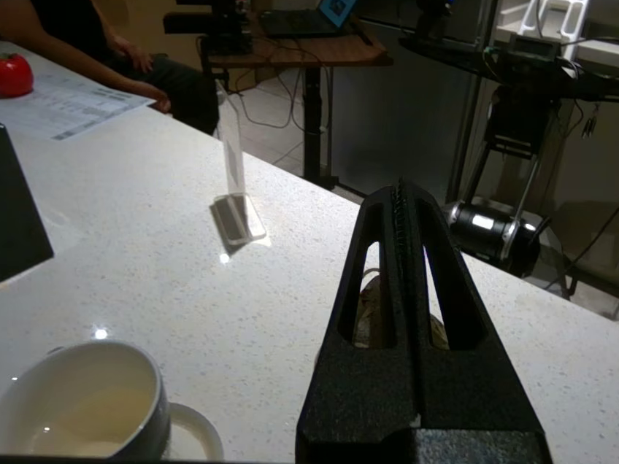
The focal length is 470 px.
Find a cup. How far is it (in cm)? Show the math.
Position in the image: (83, 408)
Opposite edges: (3, 395), (167, 401)
Size in pixels = √((167 - 3)² + (401 - 395)²) = 164 px
Physical size ≈ 9.3 cm
Distance from the camera = focal length · physical size / size in pixels = 470 · 9.3 / 164 = 26.7 cm
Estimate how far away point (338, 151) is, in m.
1.942
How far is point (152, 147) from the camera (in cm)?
72.8
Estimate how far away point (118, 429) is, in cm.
28.7
